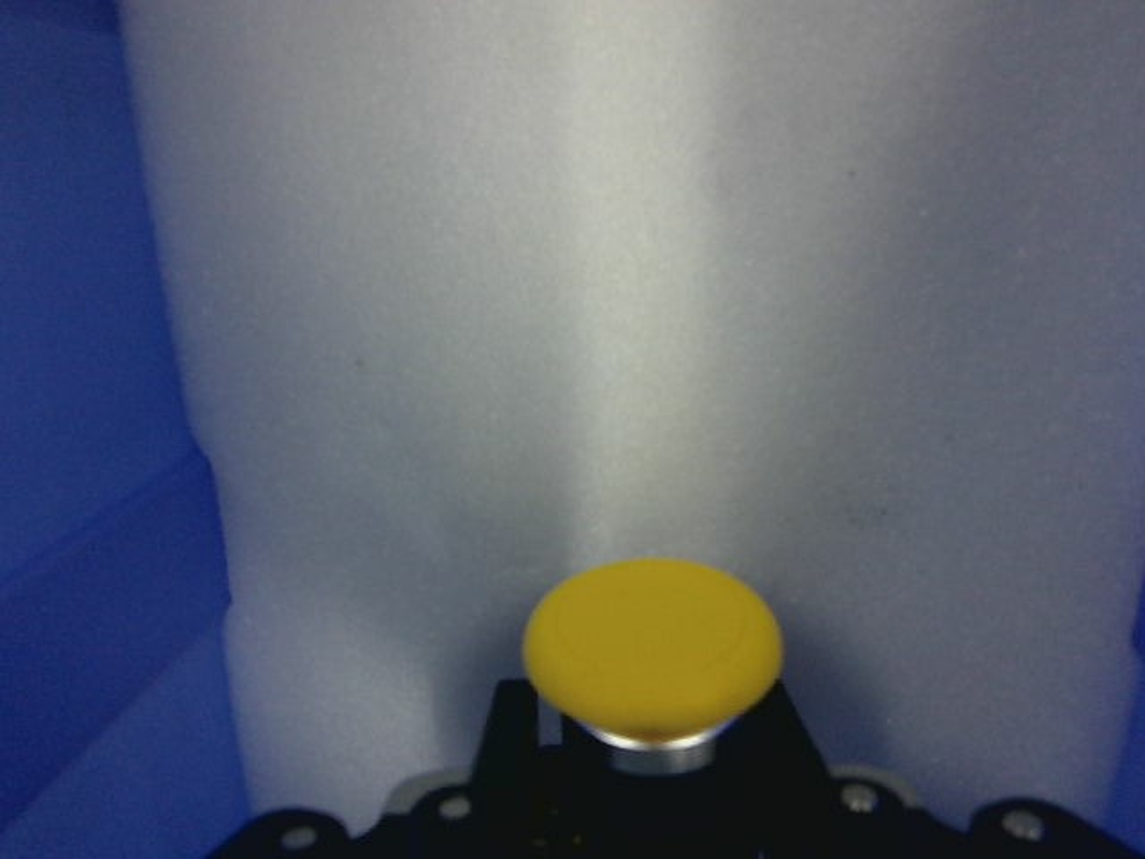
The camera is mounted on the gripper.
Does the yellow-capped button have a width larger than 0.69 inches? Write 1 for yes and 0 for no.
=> 1
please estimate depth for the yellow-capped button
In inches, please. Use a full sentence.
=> The yellow-capped button sits 5.0 inches from the camera.
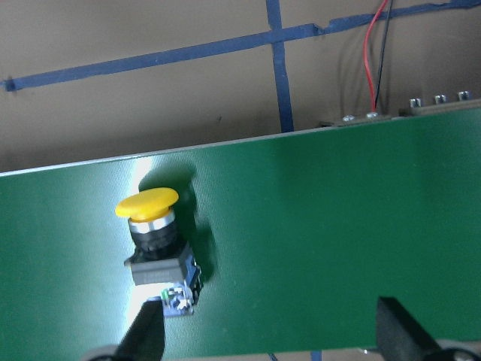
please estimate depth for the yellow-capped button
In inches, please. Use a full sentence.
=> The yellow-capped button sits 8.3 inches from the camera.
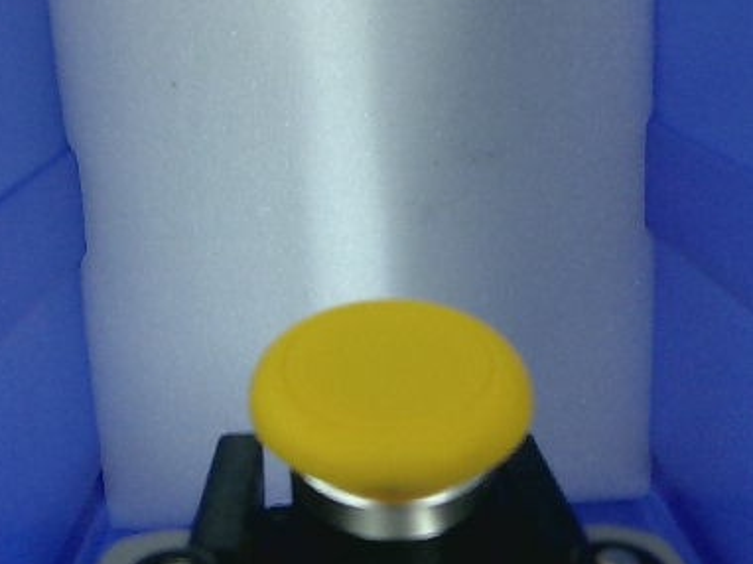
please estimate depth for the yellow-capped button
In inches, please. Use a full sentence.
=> The yellow-capped button sits 5.0 inches from the camera.
